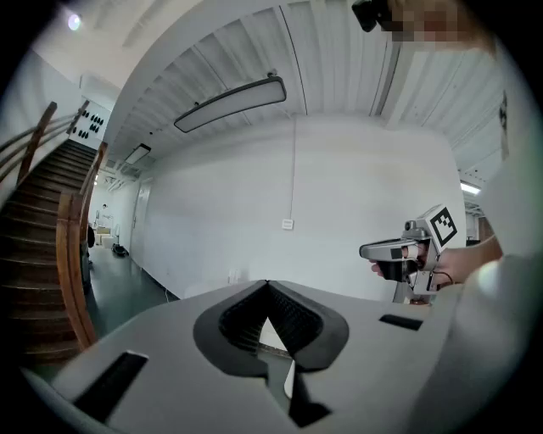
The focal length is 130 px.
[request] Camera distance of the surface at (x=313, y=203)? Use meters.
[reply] around 1.096 m
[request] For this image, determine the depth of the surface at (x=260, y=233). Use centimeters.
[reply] around 122.0 cm
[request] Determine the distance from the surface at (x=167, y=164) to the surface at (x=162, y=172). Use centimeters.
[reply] around 20.9 cm
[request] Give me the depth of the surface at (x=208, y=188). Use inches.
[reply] around 61.4 in
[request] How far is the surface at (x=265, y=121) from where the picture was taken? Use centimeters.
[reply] around 143.7 cm
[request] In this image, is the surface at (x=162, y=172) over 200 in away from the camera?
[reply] no
